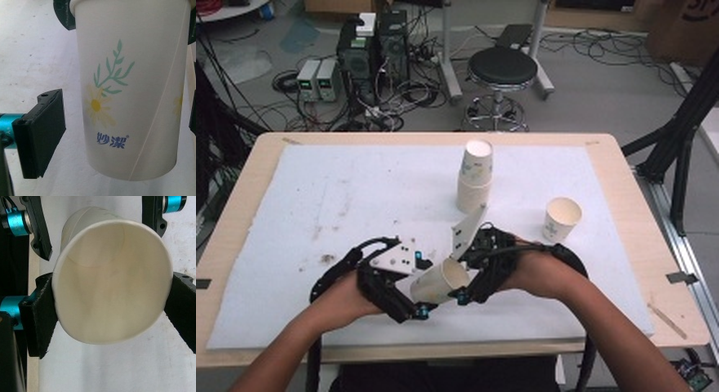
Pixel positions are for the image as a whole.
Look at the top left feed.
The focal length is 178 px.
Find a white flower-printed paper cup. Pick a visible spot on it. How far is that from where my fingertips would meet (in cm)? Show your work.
Where the fingertips would meet: pixel (127, 109), depth ~ 11.4 cm
White flower-printed paper cup: pixel (131, 89), depth ~ 6.6 cm
Forward = object depth - fingertip depth = 6.6 - 11.4 = -4.8 cm
Right of the fingertips ~ -0.3 cm
Down from the fingertips ~ -1.1 cm
Distance = sqrt(forward**2 + right**2 + down**2) = sqrt((-4.8)**2 + (-0.3)**2 + (-1.1)**2) = 4.9 cm
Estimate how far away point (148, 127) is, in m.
0.081
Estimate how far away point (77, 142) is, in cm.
17.3
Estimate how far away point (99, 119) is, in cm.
8.4
